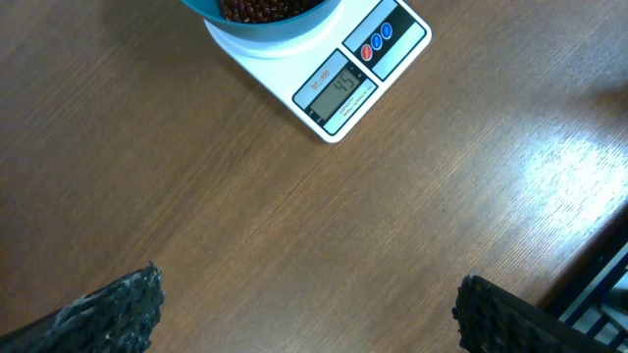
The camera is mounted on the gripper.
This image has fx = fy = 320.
| the white scale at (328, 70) approach depth from the jaw tips | 253 mm. |
| fingertip approach distance the display | 247 mm. |
| the display vertical misalignment, end effector frame | Up by 15 mm. |
| gripper lateral delta to the white scale | Right by 13 mm. |
| the display horizontal side vs hand | Right. |
| Image-frame vertical shift to point the gripper at the white scale | Up. |
